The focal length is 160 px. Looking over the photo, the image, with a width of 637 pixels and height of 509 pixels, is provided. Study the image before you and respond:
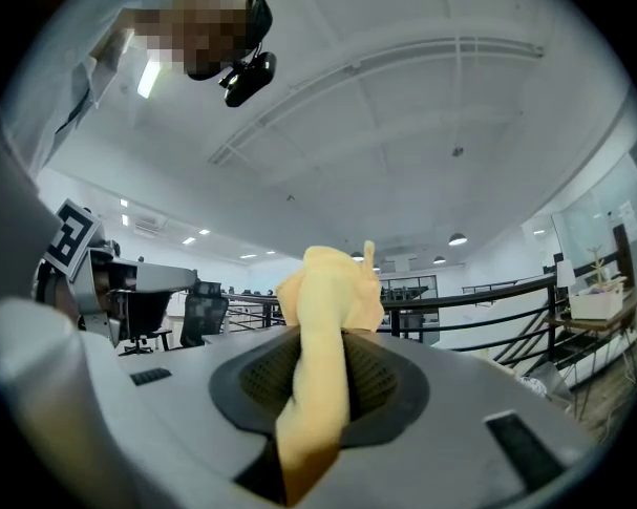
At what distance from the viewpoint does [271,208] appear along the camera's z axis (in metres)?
3.820

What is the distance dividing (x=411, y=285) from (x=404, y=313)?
2.638 metres

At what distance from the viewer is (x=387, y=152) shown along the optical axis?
8.298 feet

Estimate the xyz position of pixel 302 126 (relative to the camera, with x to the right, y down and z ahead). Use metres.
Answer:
(-0.264, -2.084, 2.152)

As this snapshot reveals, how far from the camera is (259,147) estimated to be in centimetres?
252.3

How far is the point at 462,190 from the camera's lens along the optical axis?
2987 mm

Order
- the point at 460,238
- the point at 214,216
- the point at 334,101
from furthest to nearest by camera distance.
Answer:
1. the point at 460,238
2. the point at 214,216
3. the point at 334,101

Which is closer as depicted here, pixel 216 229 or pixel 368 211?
pixel 216 229

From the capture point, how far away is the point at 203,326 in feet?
4.388

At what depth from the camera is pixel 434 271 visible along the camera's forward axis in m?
5.541

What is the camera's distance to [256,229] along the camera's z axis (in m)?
3.575

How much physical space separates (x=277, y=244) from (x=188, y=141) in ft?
9.893

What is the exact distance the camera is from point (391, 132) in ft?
6.946

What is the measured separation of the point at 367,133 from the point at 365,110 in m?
0.430

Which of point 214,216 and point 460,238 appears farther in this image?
point 460,238

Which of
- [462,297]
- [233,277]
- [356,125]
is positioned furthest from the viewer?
[233,277]

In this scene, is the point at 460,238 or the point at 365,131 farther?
the point at 460,238

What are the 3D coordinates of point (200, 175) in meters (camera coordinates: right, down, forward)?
(-2.255, -1.485, 2.442)

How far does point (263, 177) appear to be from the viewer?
3327 mm

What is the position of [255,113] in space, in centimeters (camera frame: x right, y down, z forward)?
(-89.3, -196.2, 168.9)

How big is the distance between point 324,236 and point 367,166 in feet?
10.010

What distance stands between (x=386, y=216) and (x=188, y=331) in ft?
16.671

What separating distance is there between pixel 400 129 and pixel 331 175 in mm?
1675
